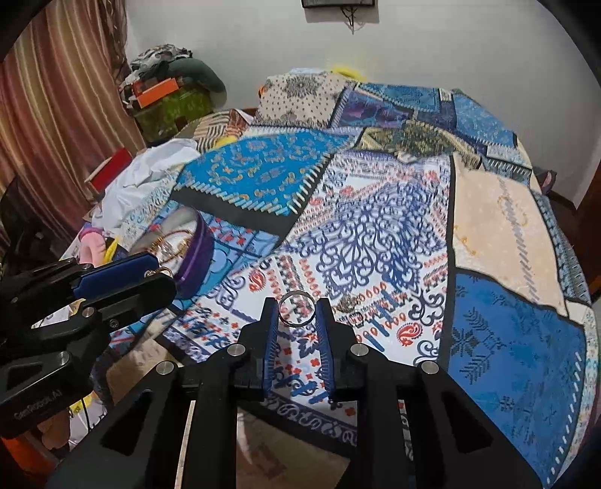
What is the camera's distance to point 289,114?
1.688 ft

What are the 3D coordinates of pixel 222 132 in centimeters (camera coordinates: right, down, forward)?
(-30.7, -50.4, 89.1)

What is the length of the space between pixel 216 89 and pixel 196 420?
1.842 metres

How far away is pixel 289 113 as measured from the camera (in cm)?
51.5

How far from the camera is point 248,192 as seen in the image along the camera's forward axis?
0.289 meters

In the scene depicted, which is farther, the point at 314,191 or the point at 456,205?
the point at 314,191

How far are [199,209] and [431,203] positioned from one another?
264 mm

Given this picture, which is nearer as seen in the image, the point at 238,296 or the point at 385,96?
the point at 238,296

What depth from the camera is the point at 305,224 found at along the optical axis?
0.784ft

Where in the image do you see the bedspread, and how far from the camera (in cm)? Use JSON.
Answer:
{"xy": [375, 226], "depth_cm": 16.6}

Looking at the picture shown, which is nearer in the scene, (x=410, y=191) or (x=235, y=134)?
(x=410, y=191)

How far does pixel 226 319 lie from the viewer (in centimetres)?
14.2

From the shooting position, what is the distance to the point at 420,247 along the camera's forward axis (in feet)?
0.518

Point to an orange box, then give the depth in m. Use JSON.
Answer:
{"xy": [158, 88], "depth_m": 1.004}

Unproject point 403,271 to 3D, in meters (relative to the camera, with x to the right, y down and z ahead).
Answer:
(0.074, 0.015, 0.144)

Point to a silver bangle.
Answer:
(297,309)

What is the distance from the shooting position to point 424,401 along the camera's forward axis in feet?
0.168

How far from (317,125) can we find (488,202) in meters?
0.414

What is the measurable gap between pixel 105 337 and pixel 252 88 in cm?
171.6

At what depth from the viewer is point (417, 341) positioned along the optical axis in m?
0.111
